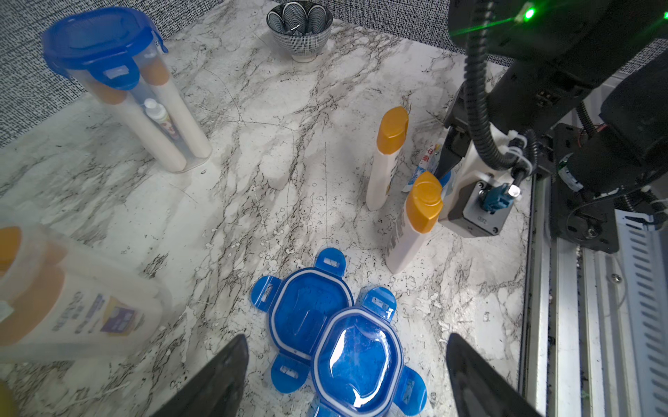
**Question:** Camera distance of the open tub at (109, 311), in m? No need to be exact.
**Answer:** About 0.17 m

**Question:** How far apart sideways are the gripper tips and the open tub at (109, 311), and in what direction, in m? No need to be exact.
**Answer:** Left by 0.17 m

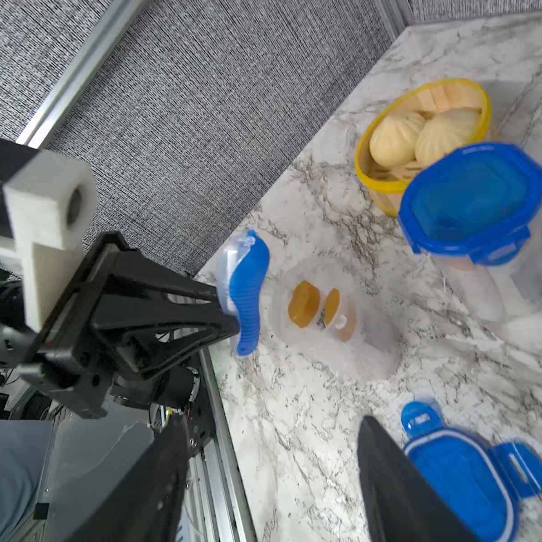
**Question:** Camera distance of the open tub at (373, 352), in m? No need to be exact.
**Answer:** About 0.29 m

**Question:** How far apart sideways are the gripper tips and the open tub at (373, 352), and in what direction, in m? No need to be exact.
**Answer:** Right by 0.09 m

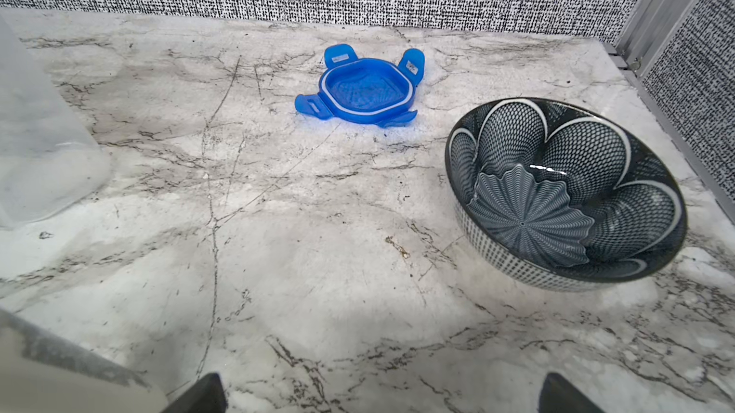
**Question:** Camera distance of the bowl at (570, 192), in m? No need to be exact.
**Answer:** About 0.20 m

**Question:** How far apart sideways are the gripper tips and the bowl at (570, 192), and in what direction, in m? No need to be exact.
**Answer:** Right by 0.11 m

